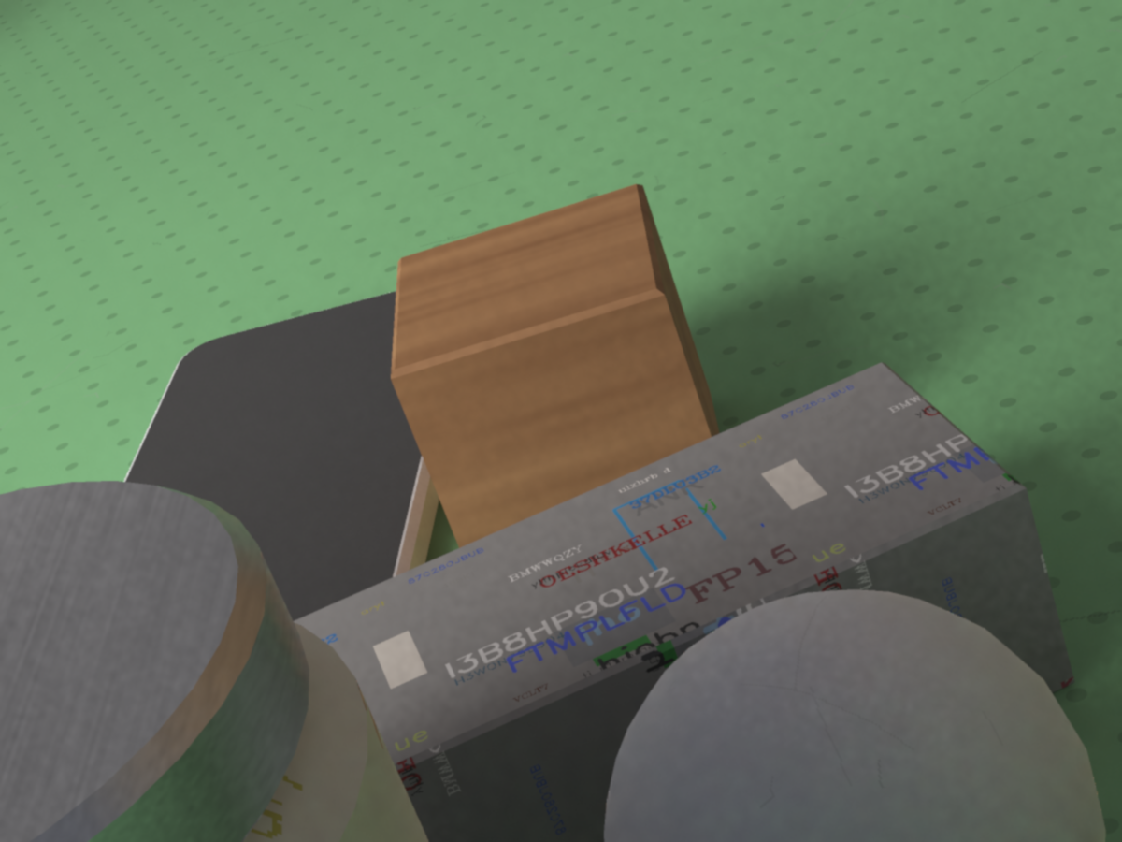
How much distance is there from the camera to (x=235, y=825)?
0.601 ft

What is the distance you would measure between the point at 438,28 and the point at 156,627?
48.5 centimetres

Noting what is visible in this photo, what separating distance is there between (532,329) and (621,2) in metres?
0.298

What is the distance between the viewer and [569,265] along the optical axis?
1.190 ft

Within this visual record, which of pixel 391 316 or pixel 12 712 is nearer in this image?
pixel 12 712

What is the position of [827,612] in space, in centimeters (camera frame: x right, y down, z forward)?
(3.0, 2.1, 23.8)

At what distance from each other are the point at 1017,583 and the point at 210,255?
30.9 centimetres

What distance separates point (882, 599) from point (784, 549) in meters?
0.049

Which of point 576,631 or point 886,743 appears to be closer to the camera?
point 886,743

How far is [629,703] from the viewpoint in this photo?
0.282 meters

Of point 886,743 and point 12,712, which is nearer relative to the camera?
point 12,712

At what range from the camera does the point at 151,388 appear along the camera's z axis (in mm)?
492

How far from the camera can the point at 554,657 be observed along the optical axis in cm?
28.6

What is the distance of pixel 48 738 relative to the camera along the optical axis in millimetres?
182

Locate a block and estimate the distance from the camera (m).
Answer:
(545, 360), 0.349 m

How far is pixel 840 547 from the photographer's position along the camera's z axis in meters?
0.287

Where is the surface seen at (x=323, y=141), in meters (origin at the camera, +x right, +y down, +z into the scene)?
(-0.067, -0.078, 0.602)

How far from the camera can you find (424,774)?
0.277 m
